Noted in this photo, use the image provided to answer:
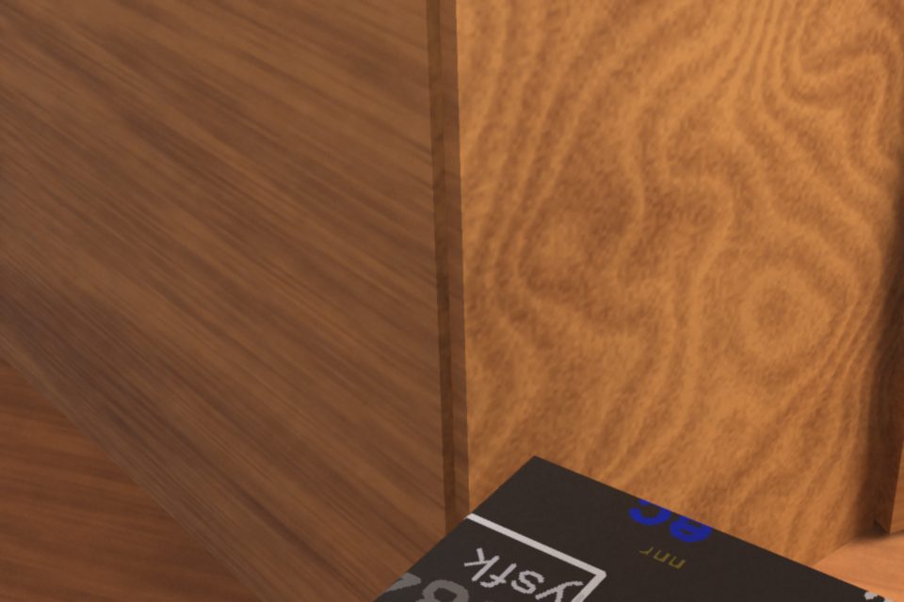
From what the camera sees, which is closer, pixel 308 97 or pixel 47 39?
pixel 308 97

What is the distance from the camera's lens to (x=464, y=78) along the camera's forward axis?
1.112ft

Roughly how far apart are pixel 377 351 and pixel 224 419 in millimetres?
106

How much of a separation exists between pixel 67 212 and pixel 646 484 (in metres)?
0.22

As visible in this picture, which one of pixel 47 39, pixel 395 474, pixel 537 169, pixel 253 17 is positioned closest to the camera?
pixel 537 169

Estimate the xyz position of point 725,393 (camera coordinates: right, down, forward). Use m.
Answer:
(0.077, 0.026, 0.451)

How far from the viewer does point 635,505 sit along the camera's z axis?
26.5cm

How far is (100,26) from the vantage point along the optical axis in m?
0.46

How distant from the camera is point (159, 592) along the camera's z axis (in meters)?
0.52

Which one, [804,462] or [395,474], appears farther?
[804,462]

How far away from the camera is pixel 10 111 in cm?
54.0

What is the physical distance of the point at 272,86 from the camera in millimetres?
394

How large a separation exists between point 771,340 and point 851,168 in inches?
2.08

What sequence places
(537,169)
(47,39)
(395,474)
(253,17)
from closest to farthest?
(537,169), (253,17), (395,474), (47,39)

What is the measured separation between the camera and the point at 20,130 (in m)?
0.54

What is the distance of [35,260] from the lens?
573mm

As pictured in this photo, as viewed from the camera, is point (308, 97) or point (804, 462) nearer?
point (308, 97)

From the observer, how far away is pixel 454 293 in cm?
36.9

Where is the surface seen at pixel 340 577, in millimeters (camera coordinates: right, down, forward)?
(-32, 80, 464)

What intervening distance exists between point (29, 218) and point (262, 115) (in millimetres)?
189

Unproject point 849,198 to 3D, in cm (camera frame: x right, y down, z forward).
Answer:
(11.2, -2.9, 45.2)

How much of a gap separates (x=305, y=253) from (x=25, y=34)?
0.15m

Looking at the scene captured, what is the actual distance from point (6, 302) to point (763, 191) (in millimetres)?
318
